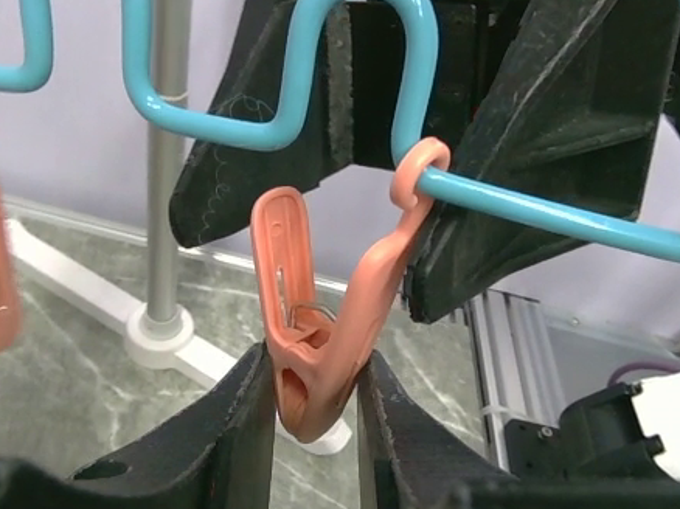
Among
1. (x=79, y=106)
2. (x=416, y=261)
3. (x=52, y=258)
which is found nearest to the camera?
(x=416, y=261)

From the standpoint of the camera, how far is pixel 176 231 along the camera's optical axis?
0.465ft

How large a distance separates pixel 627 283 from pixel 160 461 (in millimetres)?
736

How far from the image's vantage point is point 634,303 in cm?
73.5

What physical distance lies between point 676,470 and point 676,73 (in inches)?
11.20

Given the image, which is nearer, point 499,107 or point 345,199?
point 499,107

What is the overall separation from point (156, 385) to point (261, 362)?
1.345 ft

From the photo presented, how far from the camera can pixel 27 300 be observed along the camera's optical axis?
0.53 meters

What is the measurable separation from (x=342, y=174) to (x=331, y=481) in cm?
31.1

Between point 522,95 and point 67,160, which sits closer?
point 522,95

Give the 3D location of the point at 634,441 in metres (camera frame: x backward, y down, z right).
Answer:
(-0.408, 0.129, 0.203)

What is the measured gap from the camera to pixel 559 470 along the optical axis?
0.54 meters

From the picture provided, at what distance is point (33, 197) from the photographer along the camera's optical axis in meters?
0.67

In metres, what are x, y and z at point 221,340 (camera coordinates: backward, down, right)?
(-0.561, 0.080, -0.110)

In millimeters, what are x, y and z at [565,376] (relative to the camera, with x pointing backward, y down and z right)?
(-654, 133, 247)

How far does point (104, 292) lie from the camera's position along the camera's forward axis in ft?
1.77

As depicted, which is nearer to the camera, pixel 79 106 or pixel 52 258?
pixel 52 258

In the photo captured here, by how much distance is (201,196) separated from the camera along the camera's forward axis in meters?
0.14

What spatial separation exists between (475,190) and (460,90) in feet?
0.26

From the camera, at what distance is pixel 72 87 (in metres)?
0.59

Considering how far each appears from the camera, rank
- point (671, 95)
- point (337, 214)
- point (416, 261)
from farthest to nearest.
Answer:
point (337, 214), point (671, 95), point (416, 261)

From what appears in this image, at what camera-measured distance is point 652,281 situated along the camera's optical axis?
71.3 cm

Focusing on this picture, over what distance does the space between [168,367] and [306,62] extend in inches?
17.49
